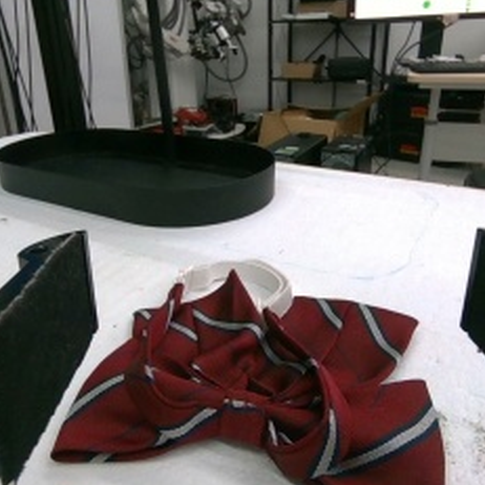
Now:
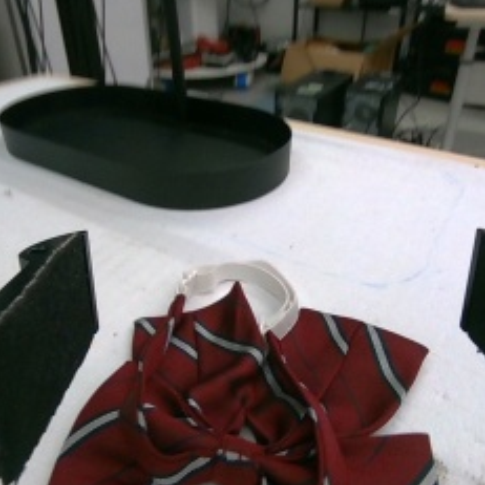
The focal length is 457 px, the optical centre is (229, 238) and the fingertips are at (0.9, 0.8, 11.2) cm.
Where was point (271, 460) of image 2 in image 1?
[277, 406]
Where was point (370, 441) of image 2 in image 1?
[370, 391]
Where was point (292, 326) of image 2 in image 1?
[287, 310]
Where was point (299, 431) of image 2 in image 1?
[302, 384]
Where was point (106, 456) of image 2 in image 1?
[112, 417]
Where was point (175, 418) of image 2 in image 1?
[180, 378]
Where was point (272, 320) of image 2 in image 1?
[269, 301]
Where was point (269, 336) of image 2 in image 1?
[267, 313]
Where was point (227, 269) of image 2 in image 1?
[222, 267]
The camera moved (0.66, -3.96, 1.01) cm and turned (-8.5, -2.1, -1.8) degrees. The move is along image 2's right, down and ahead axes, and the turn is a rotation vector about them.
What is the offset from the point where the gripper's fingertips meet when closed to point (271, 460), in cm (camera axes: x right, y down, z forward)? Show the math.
In image 1: (277, 406)
Lens distortion: small
Corrected for the turn = (277, 406) rotated by (8.5, 2.1, 1.8) degrees = (288, 335)
Disparity in y = 335 - 460 = -125 px
Pixels from centre = 335 - 238 = 97 px
Depth = (focal length · move down - pixels from centre · move ahead) / disparity = (457 · (-3.96) - 97 · 1.01) / (-125) = (-1809.72 - 97.97) / (-125) = -1907.69 / (-125) = 15.3 cm
Right of the camera = (x - centre x) · depth / focal length = (271 - 229) · 15.3 / 457 = 1.4 cm
Down from the camera = (y - centre y) · depth / focal length = (460 - 238) · 15.3 / 457 = 7.4 cm
From the fingertips = (right, down, depth) - fingertips = (1.4, 7.4, 15.3) - (0.9, 0.8, 11.2) = (0.5, 6.6, 4.1) cm
If I closed now, would that point be between the fingertips? no
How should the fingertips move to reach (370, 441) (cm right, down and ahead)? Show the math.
In image 1: (370, 391)
Lens distortion: small
Corrected for the turn = (370, 391) rotated by (8.5, 2.1, 1.8) degrees = (379, 324)
Disparity in y = 324 - 441 = -117 px
Pixels from centre = 324 - 238 = 86 px
Depth = (focal length · move down - pixels from centre · move ahead) / disparity = (457 · (-3.96) - 86 · 1.01) / (-117) = (-1809.72 - 86.86) / (-117) = -1896.58 / (-117) = 16.2 cm
Right of the camera = (x - centre x) · depth / focal length = (370 - 229) · 16.2 / 457 = 5.0 cm
Down from the camera = (y - centre y) · depth / focal length = (441 - 238) · 16.2 / 457 = 7.2 cm
From the fingertips = (right, down, depth) - fingertips = (5.0, 7.2, 16.2) - (0.9, 0.8, 11.2) = (4.1, 6.4, 5.0) cm
If I closed now, would that point be between the fingertips? no
